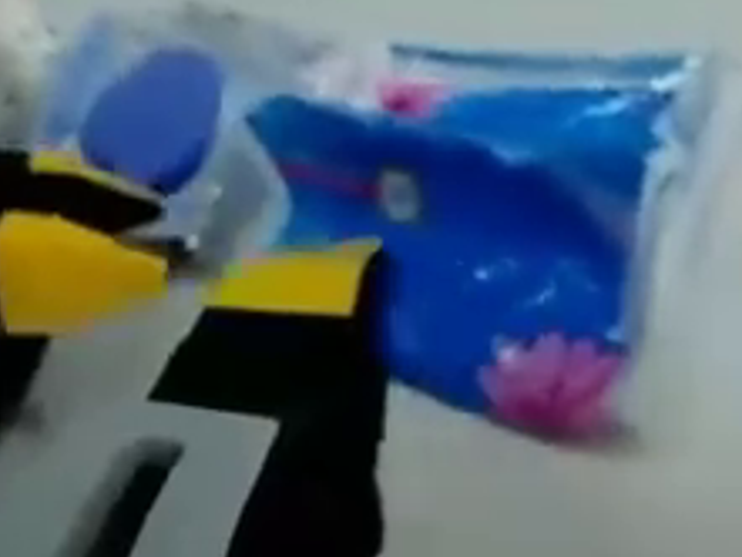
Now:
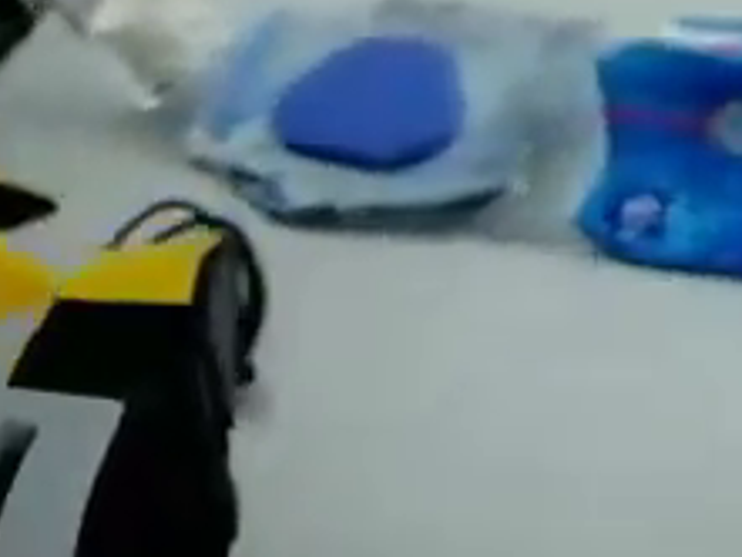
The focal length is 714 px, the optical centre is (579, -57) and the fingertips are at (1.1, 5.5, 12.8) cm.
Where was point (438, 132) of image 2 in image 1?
[183, 159]
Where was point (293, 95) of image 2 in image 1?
[96, 111]
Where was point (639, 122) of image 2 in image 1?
[310, 181]
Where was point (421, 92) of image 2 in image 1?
[187, 111]
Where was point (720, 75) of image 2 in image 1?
[366, 141]
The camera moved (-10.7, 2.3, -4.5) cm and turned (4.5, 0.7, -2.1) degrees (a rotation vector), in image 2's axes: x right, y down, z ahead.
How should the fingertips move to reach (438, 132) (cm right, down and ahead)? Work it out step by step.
In image 1: (183, 159)
Lens distortion: too large to triangulate
Depth by eye ≈ 28.1 cm
Right of the camera ≈ -5.8 cm
Down from the camera ≈ 7.8 cm
From the fingertips = (right, down, depth) - fingertips = (-5.8, 7.8, 28.1) - (1.1, 5.5, 12.8) = (-6.9, 2.3, 15.3) cm
If I closed now, would that point be between the fingertips? no
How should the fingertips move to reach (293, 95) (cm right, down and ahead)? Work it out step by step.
In image 1: (96, 111)
Lens distortion: too large to triangulate
Depth by eye ≈ 33.1 cm
Right of the camera ≈ -14.3 cm
Down from the camera ≈ 7.6 cm
From the fingertips = (right, down, depth) - fingertips = (-14.3, 7.6, 33.1) - (1.1, 5.5, 12.8) = (-15.4, 2.1, 20.3) cm
If I closed now, would that point be between the fingertips? no
